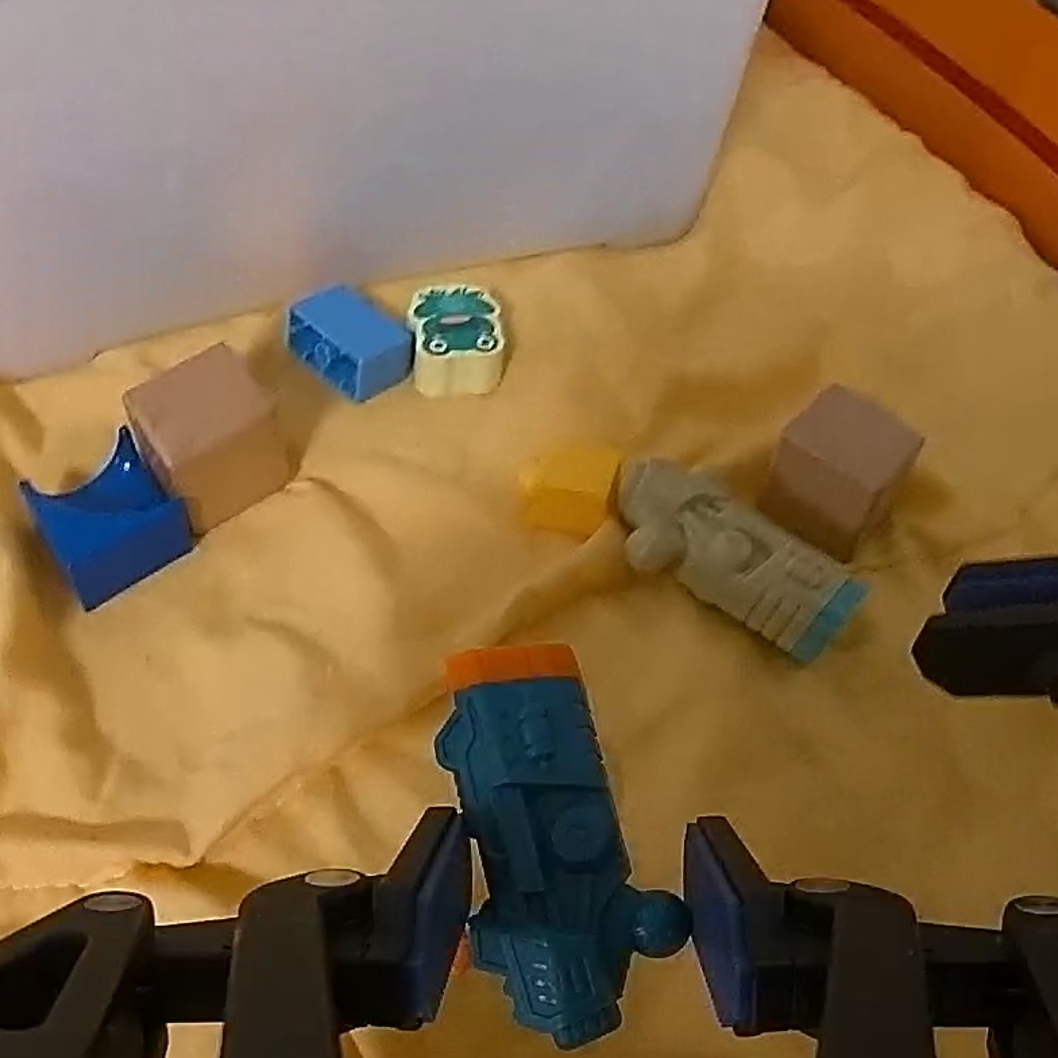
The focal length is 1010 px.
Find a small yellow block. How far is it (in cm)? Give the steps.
Position in the image: (571, 486)
Edges: (518, 479), (610, 496)
Size in pixels = √((610 - 518)² + (496 - 479)²) = 94 px
Real size ≈ 2.2 cm
Distance from the camera = focal length · real size / size in pixels = 1010 · 2.2 / 94 = 23.6 cm
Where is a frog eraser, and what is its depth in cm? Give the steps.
Position in the image: (459, 342)
Edges: (414, 343), (507, 339)
Size in pixels = √((507 - 414)² + (343 - 339)²) = 93 px
Real size ≈ 2.5 cm
Distance from the camera = focal length · real size / size in pixels = 1010 · 2.5 / 93 = 27.2 cm
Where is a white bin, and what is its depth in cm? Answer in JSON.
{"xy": [308, 99], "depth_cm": 22.1}
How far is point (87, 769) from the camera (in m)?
0.192
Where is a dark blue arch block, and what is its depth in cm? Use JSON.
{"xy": [105, 524], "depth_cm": 21.2}
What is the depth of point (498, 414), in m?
0.267
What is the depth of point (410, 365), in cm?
26.8
